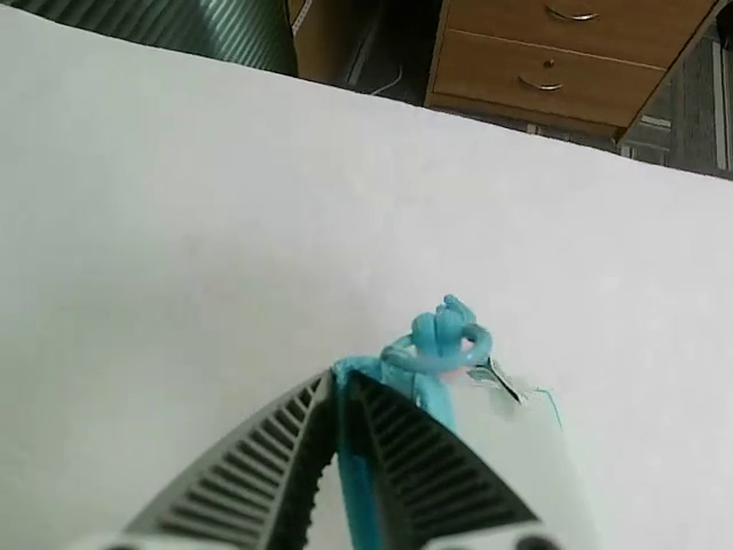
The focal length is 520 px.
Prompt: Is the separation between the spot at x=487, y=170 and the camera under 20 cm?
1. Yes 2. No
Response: 2

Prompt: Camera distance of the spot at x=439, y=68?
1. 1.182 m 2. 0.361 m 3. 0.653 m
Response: 1

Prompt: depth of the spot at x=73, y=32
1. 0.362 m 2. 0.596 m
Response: 1

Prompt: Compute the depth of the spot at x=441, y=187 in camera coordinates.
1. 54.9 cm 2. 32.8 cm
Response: 2

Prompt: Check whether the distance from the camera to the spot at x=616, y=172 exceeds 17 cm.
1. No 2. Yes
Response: 2

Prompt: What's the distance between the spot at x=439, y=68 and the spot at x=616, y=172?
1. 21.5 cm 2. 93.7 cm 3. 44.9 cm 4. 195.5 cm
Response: 2

